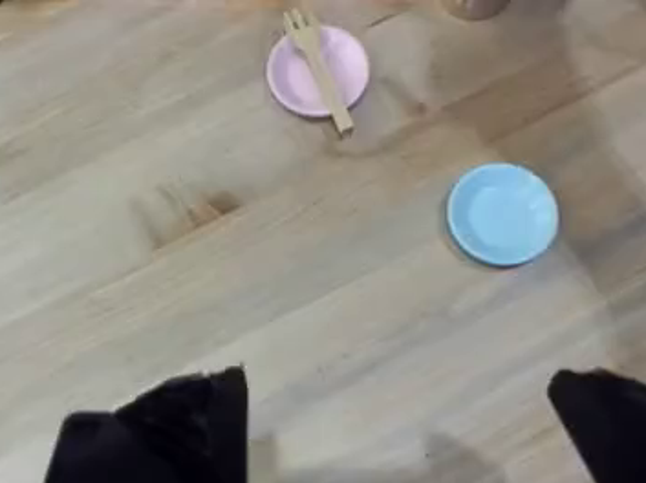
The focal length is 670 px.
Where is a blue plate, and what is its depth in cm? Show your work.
Pixel: (500, 207)
Opposite edges: (447, 214), (557, 214)
Size in pixels = 557 − 447 = 110 px
Actual size ≈ 7.9 cm
Depth = focal length × actual size ÷ size in pixels = 670 × 7.9 ÷ 110 = 48.1 cm
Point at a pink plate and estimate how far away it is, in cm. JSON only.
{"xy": [288, 74], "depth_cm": 52.7}
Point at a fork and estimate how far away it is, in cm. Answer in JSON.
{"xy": [310, 37], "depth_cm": 52.7}
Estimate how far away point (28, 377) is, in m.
0.487
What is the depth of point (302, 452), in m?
0.465
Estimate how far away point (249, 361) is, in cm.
48.1
